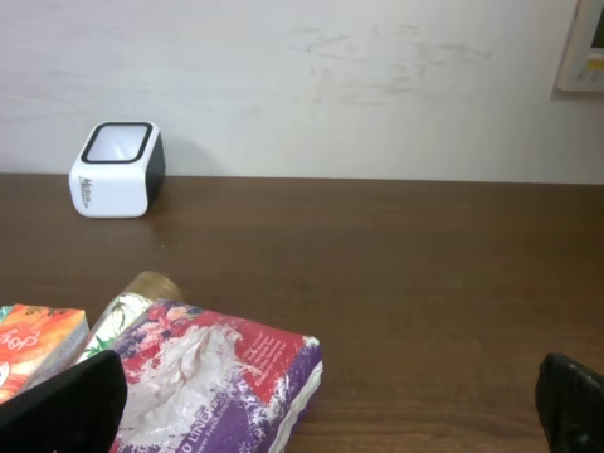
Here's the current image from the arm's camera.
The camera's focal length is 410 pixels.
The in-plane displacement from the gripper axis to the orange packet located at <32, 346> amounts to 17.9 centimetres left and 9.8 centimetres down.
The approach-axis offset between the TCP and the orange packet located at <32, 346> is 11.9 centimetres.
